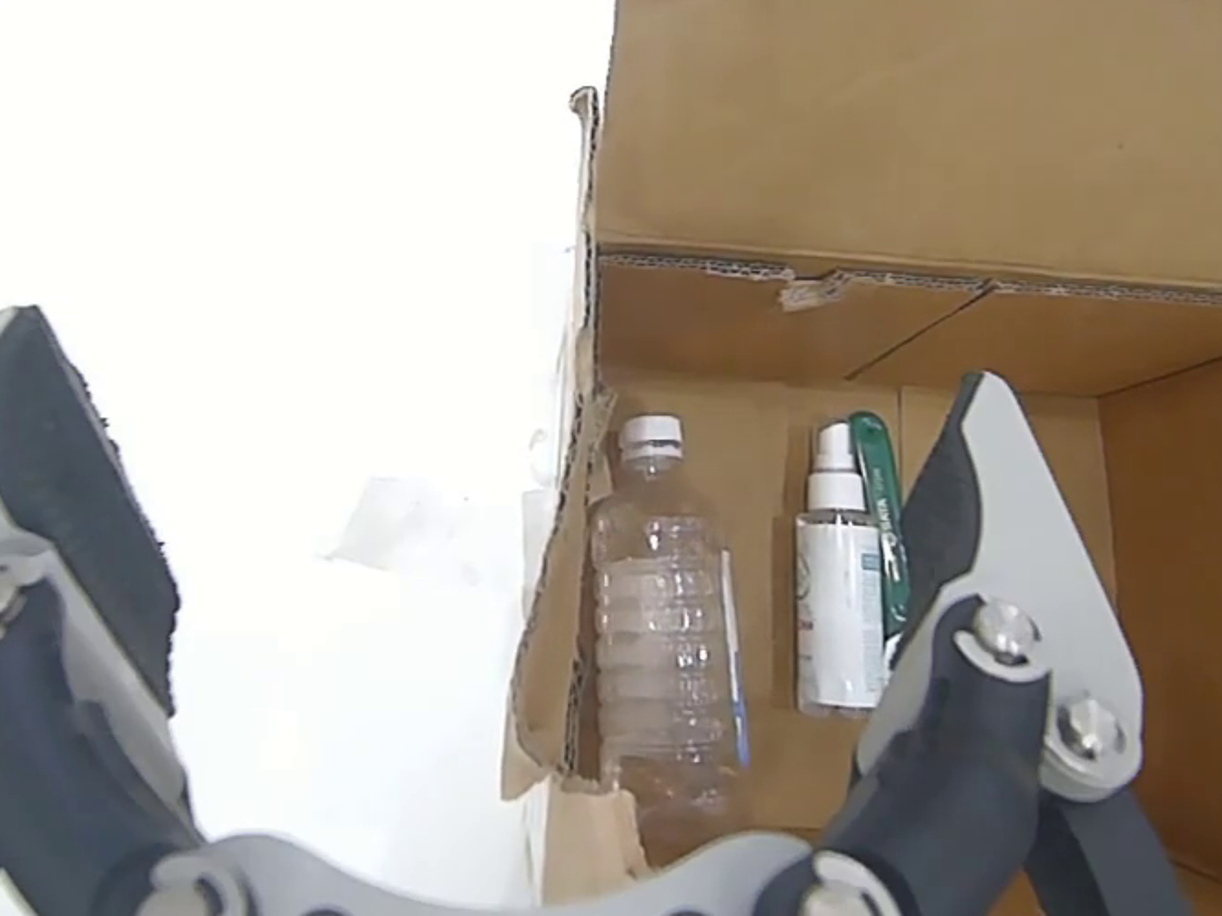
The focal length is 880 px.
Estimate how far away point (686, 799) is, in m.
0.37
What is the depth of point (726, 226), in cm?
31.9
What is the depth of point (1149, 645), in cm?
43.2
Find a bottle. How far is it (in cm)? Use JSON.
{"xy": [843, 634], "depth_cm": 40.3}
